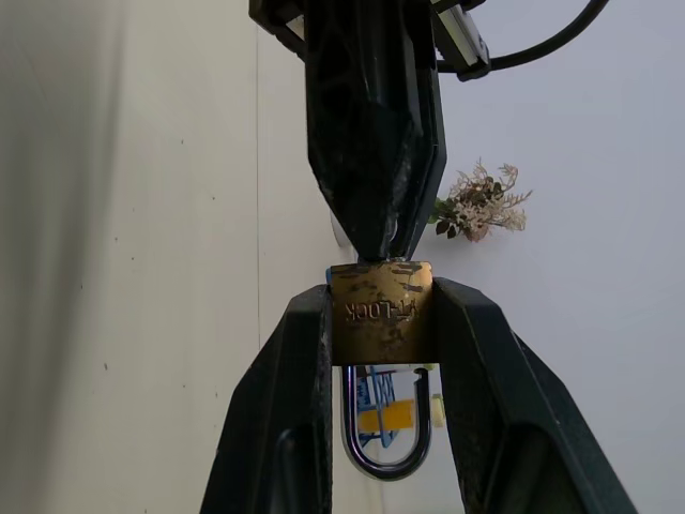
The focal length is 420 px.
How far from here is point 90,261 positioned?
196 millimetres

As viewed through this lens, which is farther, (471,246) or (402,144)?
(471,246)

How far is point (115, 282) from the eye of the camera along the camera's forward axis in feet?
0.684

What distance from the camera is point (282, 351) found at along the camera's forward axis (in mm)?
71

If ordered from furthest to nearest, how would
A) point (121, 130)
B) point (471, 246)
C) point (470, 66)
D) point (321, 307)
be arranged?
point (471, 246)
point (121, 130)
point (470, 66)
point (321, 307)

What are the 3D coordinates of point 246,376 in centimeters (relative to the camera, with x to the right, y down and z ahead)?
(-1.5, 2.0, 6.9)

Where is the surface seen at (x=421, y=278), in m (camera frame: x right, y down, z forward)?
(0.019, 0.005, 0.096)

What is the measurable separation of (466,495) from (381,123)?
0.077 metres

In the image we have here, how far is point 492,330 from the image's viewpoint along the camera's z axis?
72 mm

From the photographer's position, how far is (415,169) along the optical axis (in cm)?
10.3

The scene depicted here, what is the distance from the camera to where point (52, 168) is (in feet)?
0.612

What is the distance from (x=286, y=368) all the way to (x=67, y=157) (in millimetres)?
187

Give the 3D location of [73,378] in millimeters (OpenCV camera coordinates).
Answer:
(-111, 52, 175)

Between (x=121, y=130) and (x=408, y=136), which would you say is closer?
(x=408, y=136)

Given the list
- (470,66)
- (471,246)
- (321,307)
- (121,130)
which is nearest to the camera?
(321,307)

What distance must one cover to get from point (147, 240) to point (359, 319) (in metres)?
0.183

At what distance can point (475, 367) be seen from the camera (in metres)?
0.068

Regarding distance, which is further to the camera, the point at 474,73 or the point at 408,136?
the point at 474,73

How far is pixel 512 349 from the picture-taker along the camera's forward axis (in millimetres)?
68

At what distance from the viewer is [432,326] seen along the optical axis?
0.095m

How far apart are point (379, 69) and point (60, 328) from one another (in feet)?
0.539

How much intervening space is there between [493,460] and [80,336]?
0.182 meters
